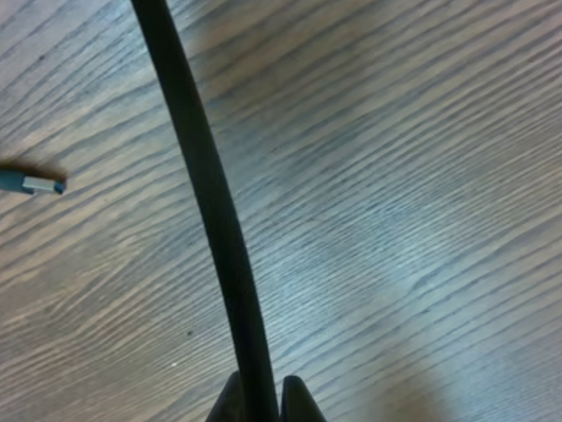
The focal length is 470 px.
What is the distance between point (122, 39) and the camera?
0.185 meters

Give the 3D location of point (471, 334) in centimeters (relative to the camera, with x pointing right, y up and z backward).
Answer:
(11.0, -7.1, -26.8)

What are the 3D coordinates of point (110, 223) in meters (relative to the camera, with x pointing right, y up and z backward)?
(-0.080, -0.006, -0.220)

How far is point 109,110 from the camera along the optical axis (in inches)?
7.73

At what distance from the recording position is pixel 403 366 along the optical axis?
27.5cm

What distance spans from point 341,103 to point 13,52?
0.133 meters

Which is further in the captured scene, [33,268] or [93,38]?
[33,268]

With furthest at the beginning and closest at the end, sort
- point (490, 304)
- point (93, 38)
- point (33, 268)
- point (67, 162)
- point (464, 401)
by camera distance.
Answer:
point (464, 401)
point (490, 304)
point (33, 268)
point (67, 162)
point (93, 38)

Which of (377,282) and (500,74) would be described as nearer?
(500,74)

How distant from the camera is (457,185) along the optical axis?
22.3 cm

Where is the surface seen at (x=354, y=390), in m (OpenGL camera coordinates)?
(0.045, -0.110, -0.282)

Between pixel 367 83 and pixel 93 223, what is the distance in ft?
0.458

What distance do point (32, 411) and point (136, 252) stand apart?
0.133 meters

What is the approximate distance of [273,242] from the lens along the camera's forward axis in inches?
9.08

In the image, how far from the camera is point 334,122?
20.5cm

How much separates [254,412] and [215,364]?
8.00 inches

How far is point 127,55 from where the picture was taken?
0.614 feet

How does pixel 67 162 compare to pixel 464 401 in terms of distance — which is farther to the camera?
pixel 464 401

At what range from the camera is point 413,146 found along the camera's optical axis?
21.3cm

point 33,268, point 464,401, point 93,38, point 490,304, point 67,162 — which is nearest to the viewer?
point 93,38

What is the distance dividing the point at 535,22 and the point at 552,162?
0.216 feet

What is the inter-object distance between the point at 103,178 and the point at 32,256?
57 mm

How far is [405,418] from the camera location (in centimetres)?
29.7
